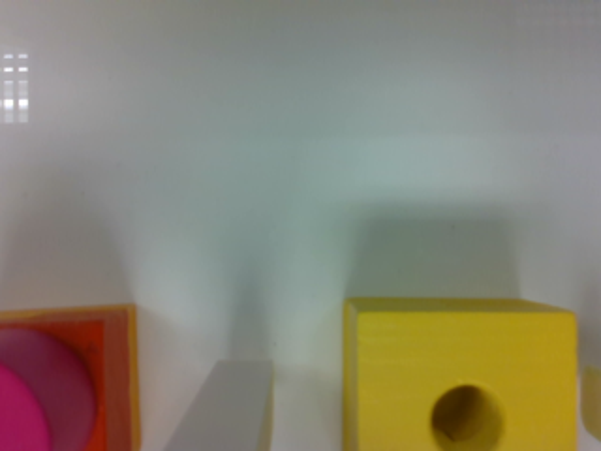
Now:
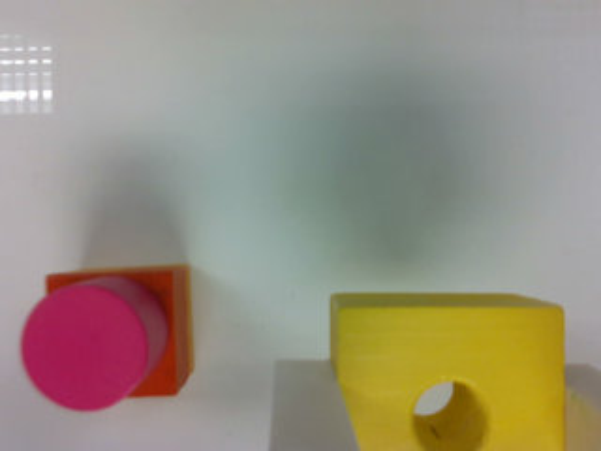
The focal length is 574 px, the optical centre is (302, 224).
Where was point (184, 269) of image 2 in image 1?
[127, 313]
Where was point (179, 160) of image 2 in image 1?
[121, 165]
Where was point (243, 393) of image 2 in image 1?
out of view
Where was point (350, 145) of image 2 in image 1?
[348, 145]
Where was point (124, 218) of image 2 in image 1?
[47, 243]
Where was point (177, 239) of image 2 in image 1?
[118, 271]
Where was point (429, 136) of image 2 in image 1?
[451, 133]
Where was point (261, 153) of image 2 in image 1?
[232, 155]
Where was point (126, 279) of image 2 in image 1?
[35, 333]
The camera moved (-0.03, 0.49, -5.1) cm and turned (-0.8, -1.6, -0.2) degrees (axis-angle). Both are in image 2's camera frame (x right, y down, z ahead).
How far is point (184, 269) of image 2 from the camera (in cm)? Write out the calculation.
Same point in image 1: (127, 313)
Lens distortion: small
Without the rotation = (127, 313) rotated by (0.8, 1.6, 0.2) degrees = (144, 304)
Shift in x = 144 - 184 = -40 px
Pixels from centre = 144 - 302 = -158 px
Depth = (focal length × move right - pixels from centre × move ahead) / shift = (574 × (-0.03) - (-158) × (-5.1)) / (-40) = (-17.22 - 805.8) / (-40) = -823.02 / (-40) = 20.6 cm
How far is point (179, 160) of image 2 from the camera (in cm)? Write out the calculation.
Same point in image 1: (121, 165)
Lens distortion: small
Without the rotation = (121, 165) rotated by (0.8, 1.6, 0.2) degrees = (138, 157)
Shift in x = 138 - 179 = -41 px
Pixels from centre = 138 - 302 = -164 px
Depth = (focal length × move right - pixels from centre × move ahead) / shift = (574 × (-0.03) - (-164) × (-5.1)) / (-41) = (-17.22 - 836.4) / (-41) = -853.62 / (-41) = 20.8 cm
